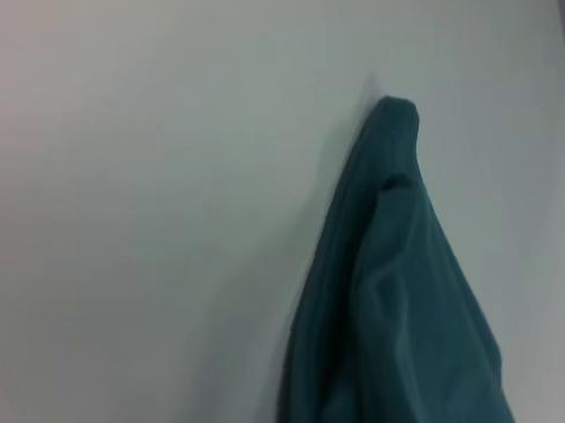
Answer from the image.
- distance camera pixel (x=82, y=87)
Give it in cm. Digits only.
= 14.9
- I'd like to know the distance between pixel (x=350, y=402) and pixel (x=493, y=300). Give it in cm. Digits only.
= 23.6
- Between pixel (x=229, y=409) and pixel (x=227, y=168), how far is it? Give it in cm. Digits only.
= 6.4
